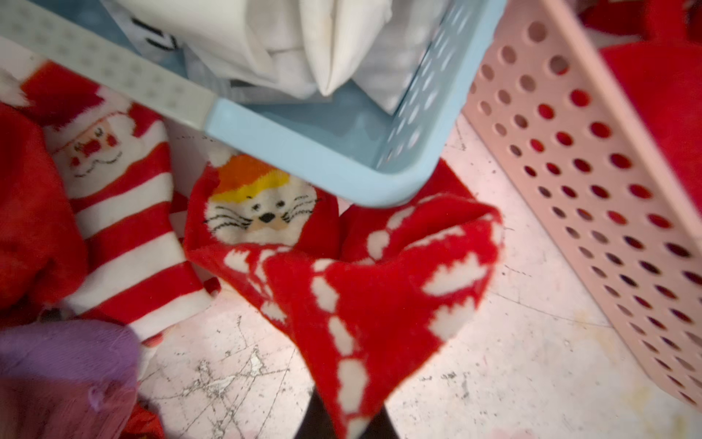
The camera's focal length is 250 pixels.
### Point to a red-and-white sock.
(379,304)

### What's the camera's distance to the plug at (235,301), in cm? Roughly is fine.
plug not found

